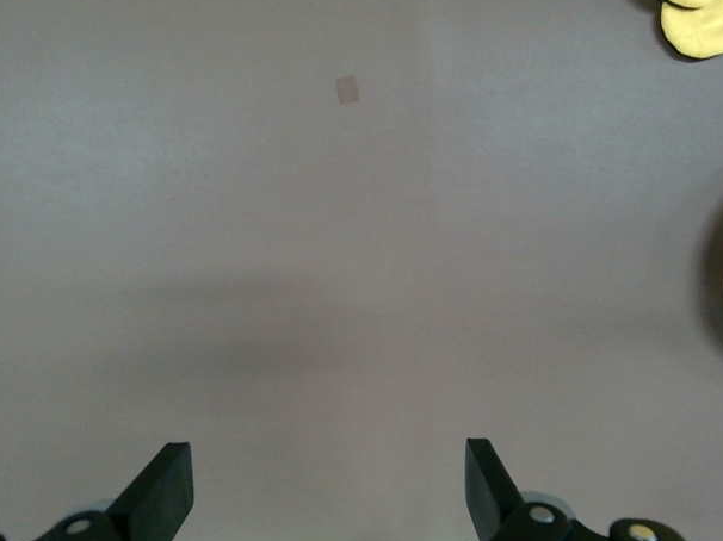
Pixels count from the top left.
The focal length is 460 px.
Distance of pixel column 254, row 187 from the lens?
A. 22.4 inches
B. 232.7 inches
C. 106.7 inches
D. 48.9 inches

A

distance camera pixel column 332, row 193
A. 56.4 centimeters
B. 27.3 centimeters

A

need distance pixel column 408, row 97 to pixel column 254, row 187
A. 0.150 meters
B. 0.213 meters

B

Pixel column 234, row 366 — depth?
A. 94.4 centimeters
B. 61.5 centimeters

B

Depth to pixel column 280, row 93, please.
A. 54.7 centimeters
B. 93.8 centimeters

A

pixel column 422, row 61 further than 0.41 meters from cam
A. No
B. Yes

B

